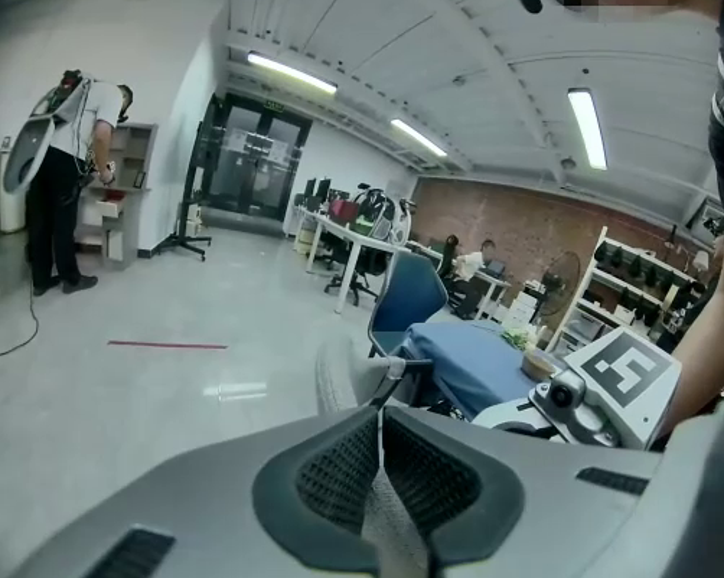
Estimate how far from the lens pixel (x=483, y=208) is. I need it in feet. Number only.
=> 12.9
In this picture, how far from the camera is the brick wall at (x=496, y=215)? I need it in feet. Number only.
=> 12.1
